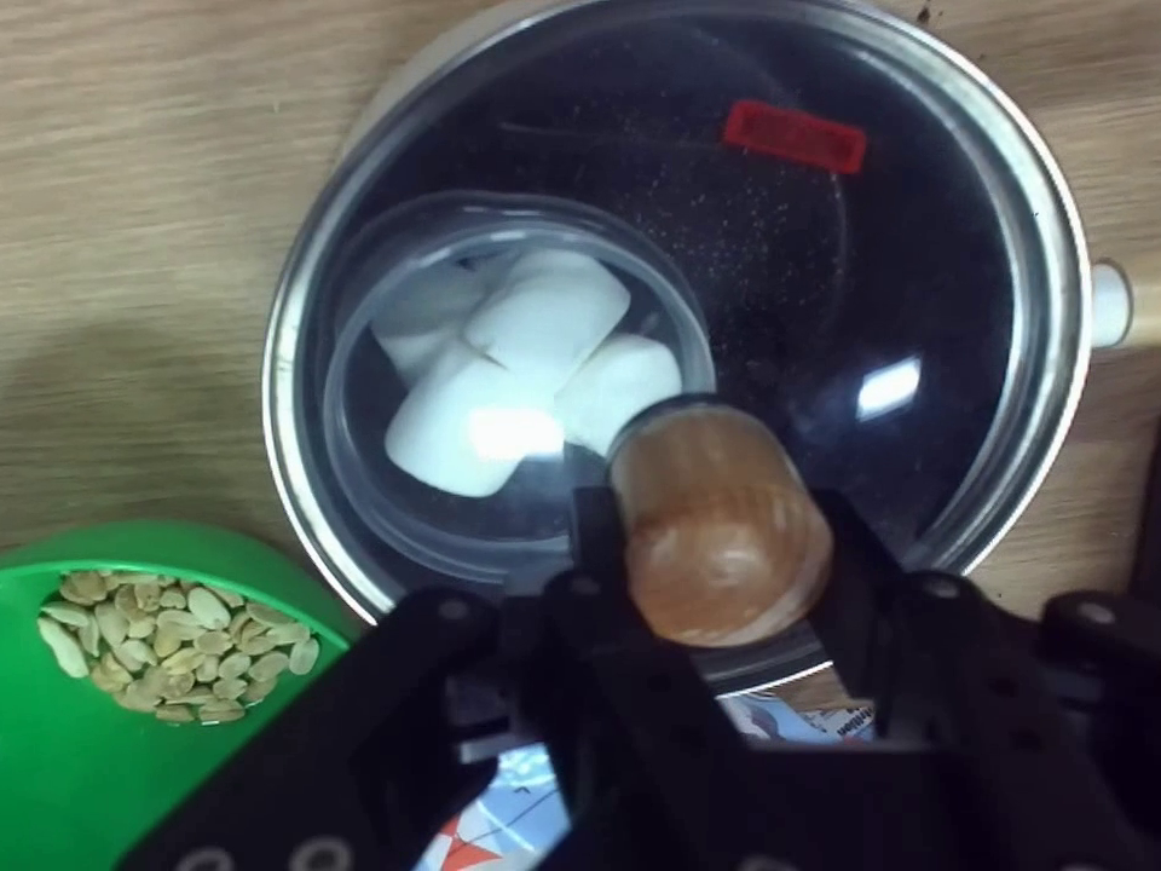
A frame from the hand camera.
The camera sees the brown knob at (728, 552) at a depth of 5.8 inches.
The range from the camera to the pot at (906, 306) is 7.5 inches.
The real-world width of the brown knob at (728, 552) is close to 1.3 inches.
